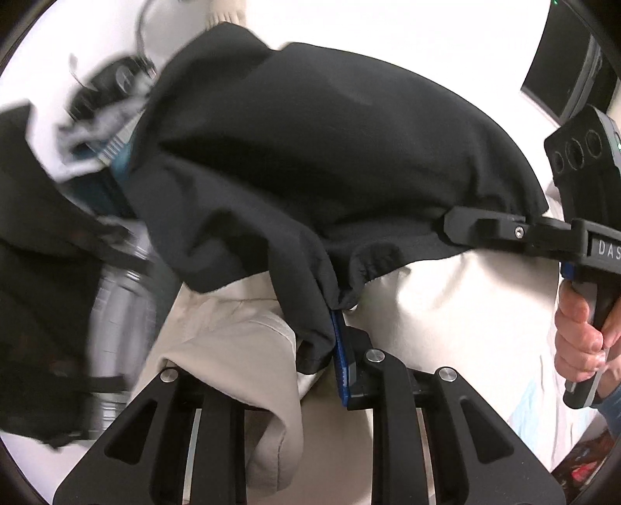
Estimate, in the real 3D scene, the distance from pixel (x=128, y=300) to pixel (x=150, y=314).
0.059 m

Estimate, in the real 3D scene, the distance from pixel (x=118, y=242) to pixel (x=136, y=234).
0.035 m

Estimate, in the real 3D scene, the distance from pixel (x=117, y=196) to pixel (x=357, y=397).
0.462 m

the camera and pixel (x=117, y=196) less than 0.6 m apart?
yep

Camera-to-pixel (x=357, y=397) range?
0.068 m

